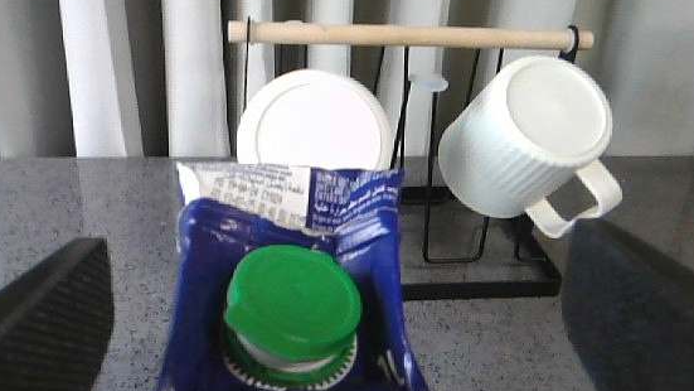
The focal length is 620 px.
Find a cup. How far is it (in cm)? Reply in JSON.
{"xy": [535, 129], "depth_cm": 35.9}
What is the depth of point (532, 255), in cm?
46.7
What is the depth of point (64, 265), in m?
0.085
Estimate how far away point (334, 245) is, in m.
0.162
